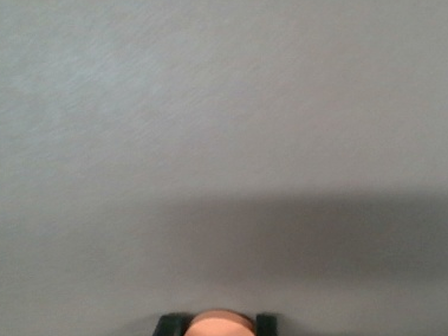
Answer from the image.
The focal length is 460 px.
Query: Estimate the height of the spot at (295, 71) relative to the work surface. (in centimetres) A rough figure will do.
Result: It's 0 cm up.
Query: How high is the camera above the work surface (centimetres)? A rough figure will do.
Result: The camera is at 16 cm.
